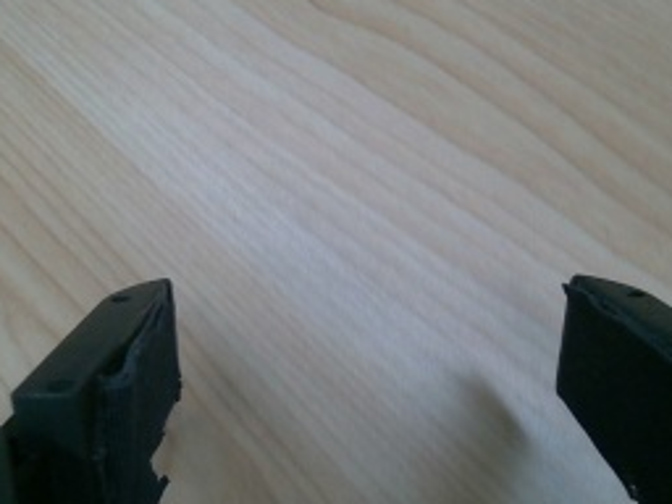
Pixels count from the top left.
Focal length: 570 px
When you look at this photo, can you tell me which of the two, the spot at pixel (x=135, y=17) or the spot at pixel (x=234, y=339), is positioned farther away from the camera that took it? spot at pixel (x=135, y=17)
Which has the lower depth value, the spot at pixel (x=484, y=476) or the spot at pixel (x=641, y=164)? spot at pixel (x=484, y=476)
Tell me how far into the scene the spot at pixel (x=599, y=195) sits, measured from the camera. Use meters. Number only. 0.141
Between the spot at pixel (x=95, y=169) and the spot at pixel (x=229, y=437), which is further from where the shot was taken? spot at pixel (x=95, y=169)
